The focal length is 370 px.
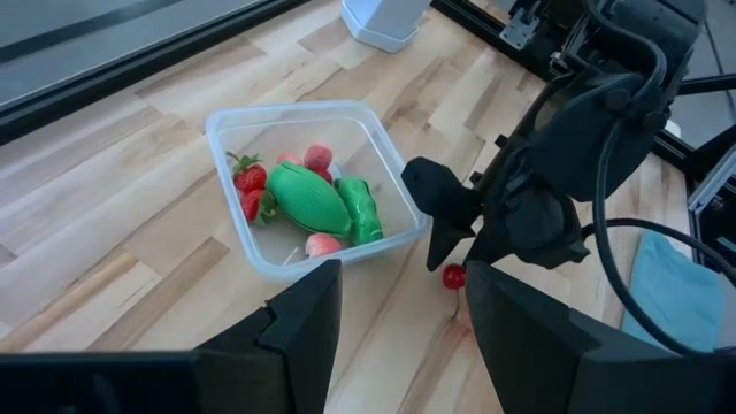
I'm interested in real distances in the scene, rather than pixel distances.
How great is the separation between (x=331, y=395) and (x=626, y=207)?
545 millimetres

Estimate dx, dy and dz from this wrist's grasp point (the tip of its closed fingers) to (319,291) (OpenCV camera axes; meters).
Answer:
(-0.022, -0.001, -0.027)

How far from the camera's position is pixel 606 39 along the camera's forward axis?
26.6 cm

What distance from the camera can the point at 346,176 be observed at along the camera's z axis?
17.11 inches

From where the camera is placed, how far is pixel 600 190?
238mm

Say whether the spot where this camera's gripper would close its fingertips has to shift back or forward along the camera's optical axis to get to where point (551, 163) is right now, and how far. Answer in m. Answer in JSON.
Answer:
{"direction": "forward", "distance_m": 0.143}

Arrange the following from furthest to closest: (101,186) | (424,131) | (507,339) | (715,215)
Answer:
(715,215)
(424,131)
(101,186)
(507,339)

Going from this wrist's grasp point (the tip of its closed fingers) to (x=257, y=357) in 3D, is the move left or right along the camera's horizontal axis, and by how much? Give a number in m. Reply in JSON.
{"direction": "left", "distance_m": 0.026}

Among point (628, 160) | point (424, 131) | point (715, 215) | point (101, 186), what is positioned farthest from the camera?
point (715, 215)

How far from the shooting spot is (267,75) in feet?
1.58

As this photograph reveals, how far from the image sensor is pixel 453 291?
0.40m

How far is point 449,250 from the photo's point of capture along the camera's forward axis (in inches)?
14.50

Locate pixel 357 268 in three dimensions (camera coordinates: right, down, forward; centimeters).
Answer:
(-1.4, 5.9, 37.8)

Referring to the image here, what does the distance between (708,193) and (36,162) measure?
37.36 inches

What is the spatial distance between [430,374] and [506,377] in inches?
11.39

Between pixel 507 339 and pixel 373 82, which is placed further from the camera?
pixel 373 82

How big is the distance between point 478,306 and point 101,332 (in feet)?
0.99

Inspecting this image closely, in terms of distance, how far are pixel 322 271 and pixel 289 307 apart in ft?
0.07

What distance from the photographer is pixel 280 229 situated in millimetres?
367

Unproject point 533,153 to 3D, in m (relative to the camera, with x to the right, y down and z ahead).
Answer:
(0.111, -0.039, 0.255)

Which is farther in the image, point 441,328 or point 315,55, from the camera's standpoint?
point 315,55

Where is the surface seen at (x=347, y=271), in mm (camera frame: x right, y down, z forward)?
(-23, 61, 373)

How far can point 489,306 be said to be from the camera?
0.09 m

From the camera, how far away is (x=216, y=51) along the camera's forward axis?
0.47m

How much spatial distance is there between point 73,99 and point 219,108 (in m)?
0.14

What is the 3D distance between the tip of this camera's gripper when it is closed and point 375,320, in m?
0.26

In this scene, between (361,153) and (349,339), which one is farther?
(361,153)
